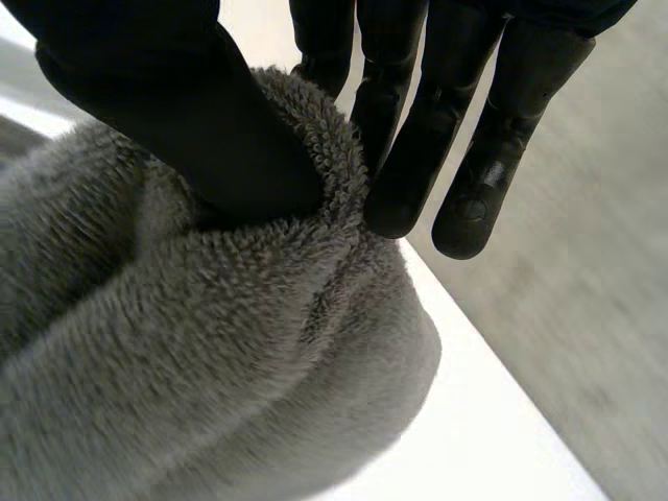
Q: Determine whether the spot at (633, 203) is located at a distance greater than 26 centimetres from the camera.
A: yes
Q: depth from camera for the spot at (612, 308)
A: 52.1 centimetres
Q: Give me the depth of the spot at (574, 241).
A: 55.5 centimetres
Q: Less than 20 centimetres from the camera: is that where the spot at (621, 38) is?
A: no
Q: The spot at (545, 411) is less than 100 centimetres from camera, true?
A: yes
